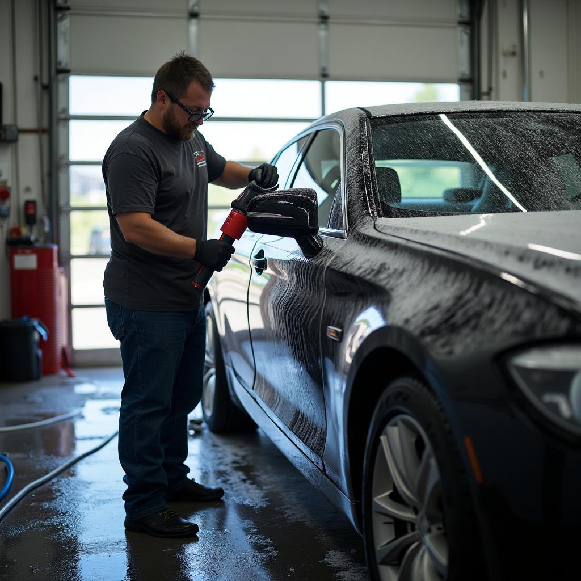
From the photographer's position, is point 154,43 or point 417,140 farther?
point 154,43

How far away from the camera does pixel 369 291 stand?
1833 millimetres

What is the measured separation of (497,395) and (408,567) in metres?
0.63

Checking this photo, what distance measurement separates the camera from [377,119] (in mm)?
2570

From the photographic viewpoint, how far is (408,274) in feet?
5.58

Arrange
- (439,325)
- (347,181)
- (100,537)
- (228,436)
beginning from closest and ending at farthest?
(439,325), (347,181), (100,537), (228,436)

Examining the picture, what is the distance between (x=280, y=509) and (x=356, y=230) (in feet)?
4.66

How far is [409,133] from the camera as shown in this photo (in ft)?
8.21

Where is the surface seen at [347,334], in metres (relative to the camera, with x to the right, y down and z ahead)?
(0.14, 0.11, 1.91)

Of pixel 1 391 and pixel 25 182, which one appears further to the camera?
pixel 25 182

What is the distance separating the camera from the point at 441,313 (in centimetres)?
147

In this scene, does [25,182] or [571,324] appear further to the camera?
[25,182]

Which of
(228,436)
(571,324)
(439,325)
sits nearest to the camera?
(571,324)

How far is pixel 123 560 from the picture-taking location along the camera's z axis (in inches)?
102

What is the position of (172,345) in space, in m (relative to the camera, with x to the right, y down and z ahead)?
(-0.45, 0.21, 2.85)

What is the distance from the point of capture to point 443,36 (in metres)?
8.52

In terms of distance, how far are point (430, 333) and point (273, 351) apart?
130cm

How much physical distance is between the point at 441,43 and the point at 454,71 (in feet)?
1.13

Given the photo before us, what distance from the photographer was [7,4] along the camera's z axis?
25.3 feet

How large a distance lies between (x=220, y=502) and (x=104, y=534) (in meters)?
0.54

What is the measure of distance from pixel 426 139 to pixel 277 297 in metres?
0.74

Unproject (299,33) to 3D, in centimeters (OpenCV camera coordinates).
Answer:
(10, -282, 823)

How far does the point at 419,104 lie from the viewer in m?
2.69
